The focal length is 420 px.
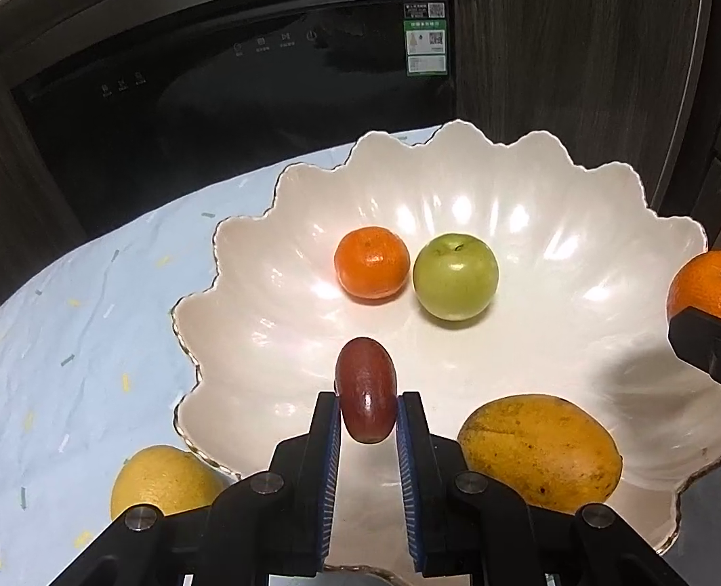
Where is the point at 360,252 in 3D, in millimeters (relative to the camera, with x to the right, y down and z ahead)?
(0, -24, 241)

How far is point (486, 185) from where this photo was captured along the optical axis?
10.76 inches

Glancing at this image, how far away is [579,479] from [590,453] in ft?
0.038

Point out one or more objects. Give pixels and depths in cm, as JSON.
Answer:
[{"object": "pale blue tablecloth", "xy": [53, 325], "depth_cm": 28.5}, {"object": "green apple", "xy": [455, 278], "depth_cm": 21.1}, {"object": "white bowl", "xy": [265, 271], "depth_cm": 24.0}, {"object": "small red date-like fruit", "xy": [366, 400], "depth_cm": 11.5}, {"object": "mango", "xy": [538, 450], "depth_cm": 14.5}, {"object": "small mandarin", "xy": [372, 263], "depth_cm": 23.9}]

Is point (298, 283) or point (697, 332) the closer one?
point (697, 332)

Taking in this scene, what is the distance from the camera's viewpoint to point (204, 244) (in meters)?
0.323

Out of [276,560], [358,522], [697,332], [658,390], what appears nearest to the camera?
[276,560]

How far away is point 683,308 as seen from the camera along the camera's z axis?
0.111 m

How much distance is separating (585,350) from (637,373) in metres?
0.034

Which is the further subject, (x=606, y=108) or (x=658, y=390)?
(x=606, y=108)

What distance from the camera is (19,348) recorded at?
0.891 ft

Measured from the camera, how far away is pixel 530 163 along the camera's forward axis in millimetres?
259

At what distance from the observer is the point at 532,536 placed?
5.8cm

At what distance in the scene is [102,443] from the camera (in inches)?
8.39

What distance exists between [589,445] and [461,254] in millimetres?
116

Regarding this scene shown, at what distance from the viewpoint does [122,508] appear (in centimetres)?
14.3

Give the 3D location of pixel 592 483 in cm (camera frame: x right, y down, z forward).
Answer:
(8.9, 7.3, 13.0)

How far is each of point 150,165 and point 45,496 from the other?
0.446 meters
